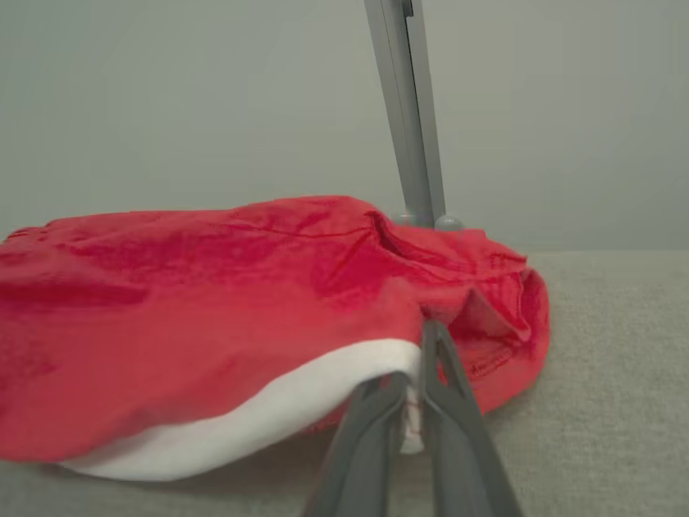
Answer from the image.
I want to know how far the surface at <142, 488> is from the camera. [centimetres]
16.0 centimetres.

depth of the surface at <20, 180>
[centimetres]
82.8 centimetres.

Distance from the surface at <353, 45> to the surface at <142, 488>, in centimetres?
47.3 centimetres.

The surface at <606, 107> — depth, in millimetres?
406 millimetres.

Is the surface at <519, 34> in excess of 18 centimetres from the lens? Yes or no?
Yes.

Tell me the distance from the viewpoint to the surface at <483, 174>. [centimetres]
50.1 centimetres.

